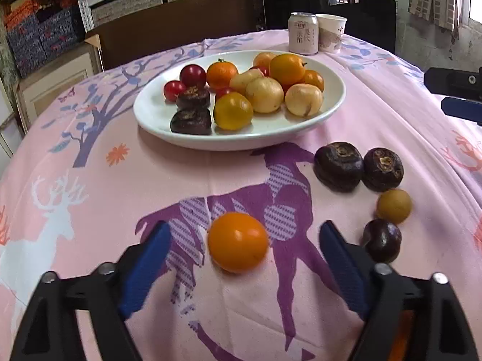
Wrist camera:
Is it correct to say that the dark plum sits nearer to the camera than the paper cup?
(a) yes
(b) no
a
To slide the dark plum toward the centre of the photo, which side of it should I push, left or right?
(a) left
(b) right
b
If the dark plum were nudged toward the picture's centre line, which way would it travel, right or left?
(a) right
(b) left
b
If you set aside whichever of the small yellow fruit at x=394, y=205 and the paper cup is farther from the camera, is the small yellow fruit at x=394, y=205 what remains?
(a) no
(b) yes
b
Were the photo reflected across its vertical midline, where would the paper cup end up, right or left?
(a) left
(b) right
a
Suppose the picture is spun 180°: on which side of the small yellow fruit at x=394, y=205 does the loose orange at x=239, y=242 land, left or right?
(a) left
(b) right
b
